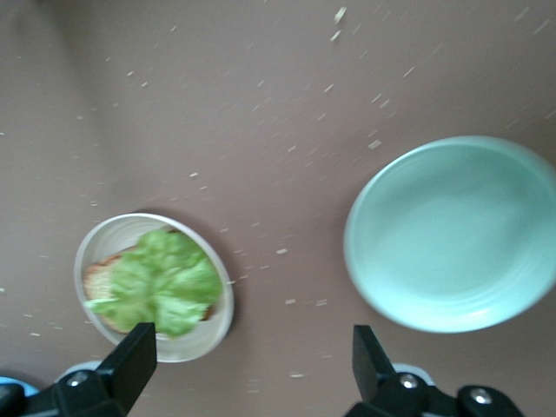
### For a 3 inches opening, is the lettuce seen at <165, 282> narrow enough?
no

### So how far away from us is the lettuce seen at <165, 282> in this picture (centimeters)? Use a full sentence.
The z-distance from the camera to the lettuce seen at <165, 282> is 40 centimeters.

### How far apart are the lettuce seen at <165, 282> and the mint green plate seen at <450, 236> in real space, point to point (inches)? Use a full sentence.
The straight-line distance between the lettuce seen at <165, 282> and the mint green plate seen at <450, 236> is 13 inches.

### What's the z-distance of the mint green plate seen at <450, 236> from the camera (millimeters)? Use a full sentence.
The camera sees the mint green plate seen at <450, 236> at a depth of 342 millimeters.

